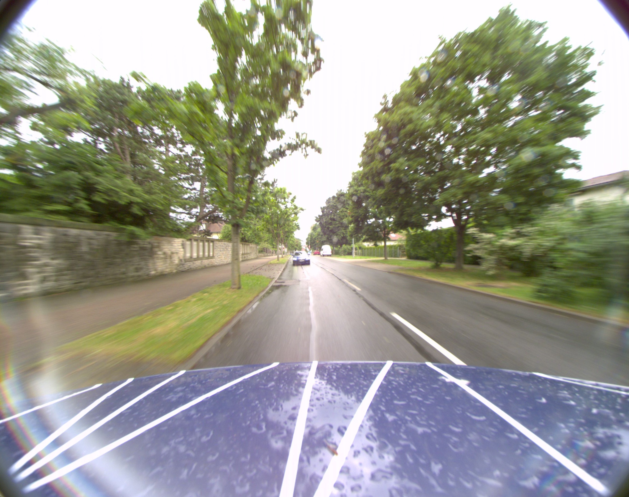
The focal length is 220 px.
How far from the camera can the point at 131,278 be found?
8874mm

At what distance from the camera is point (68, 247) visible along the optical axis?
6.51 meters

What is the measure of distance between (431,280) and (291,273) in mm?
9202

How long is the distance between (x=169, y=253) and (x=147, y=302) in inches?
244

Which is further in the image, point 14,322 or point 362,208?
point 362,208

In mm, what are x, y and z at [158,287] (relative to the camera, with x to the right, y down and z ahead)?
(-5997, 1404, 8401)

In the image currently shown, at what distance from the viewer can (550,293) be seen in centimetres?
518

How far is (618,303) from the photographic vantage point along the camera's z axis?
4.67m

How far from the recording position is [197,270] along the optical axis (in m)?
14.8

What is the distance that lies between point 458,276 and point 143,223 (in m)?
15.1

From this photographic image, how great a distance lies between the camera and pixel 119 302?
6194 mm

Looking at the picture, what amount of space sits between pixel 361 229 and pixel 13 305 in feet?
77.9

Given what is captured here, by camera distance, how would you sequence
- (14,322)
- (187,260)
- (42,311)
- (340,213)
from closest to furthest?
(14,322)
(42,311)
(187,260)
(340,213)

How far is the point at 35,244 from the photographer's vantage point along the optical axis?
5.73m

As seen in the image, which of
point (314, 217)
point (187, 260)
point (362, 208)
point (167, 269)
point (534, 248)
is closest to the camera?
point (534, 248)

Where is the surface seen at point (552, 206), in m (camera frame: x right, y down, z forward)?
(8.93, -1.68, 8.32)

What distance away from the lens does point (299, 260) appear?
74.6 ft

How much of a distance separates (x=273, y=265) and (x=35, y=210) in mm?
16628

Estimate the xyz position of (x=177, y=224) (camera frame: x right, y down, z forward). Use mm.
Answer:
(-6556, -1278, 10513)

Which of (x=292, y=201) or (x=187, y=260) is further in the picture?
(x=292, y=201)

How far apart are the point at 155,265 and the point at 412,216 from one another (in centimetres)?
1230

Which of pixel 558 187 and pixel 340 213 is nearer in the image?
pixel 558 187

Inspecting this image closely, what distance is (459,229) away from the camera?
1210 cm
